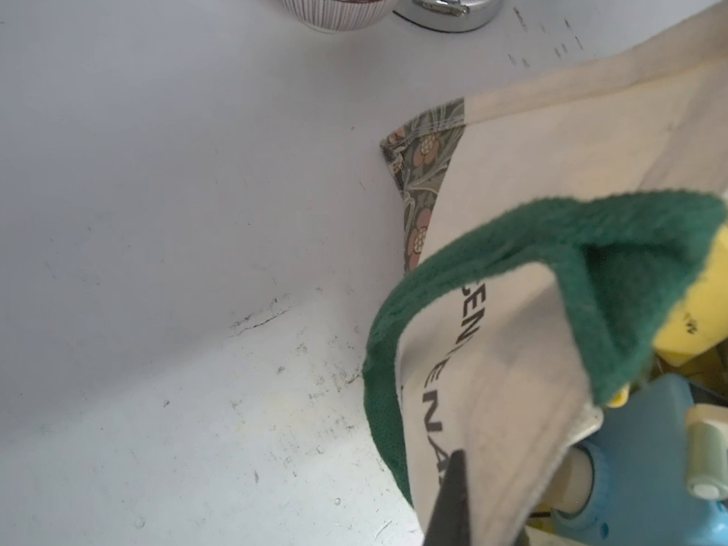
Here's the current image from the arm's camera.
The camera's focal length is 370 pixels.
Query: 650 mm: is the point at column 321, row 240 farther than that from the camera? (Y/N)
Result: N
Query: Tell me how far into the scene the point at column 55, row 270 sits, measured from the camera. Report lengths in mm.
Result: About 230 mm
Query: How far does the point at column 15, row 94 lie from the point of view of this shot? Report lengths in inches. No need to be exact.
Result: About 10 in
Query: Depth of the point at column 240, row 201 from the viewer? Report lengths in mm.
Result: About 264 mm
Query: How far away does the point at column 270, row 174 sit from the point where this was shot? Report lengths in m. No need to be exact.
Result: About 0.27 m
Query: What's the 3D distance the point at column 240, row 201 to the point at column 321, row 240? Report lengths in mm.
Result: About 56 mm
